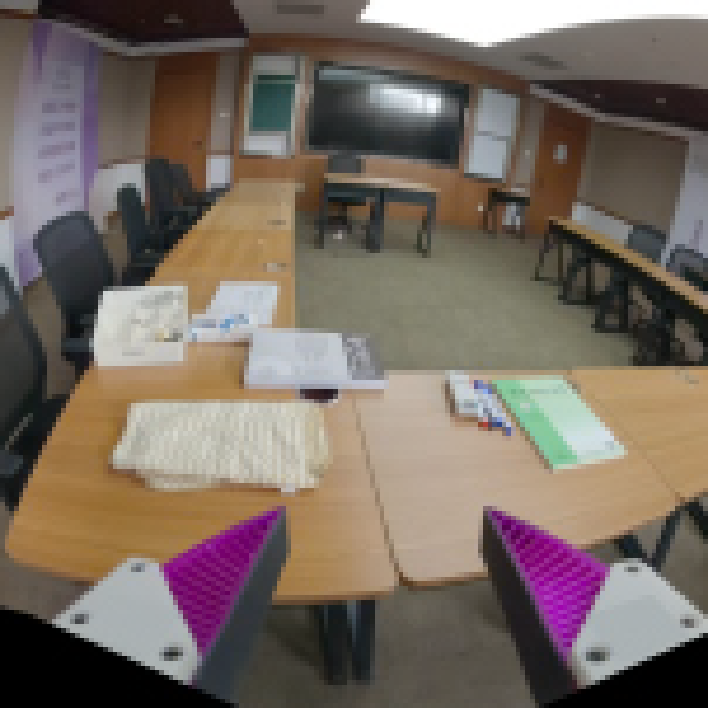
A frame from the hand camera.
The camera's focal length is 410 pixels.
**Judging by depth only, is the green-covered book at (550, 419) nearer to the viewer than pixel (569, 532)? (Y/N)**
N

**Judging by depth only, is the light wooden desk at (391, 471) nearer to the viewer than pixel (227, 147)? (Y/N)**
Y

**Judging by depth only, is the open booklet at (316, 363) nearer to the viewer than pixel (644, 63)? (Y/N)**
Y

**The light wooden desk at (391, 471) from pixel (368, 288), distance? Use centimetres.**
287.9 cm

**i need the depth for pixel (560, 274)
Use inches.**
172.9 in

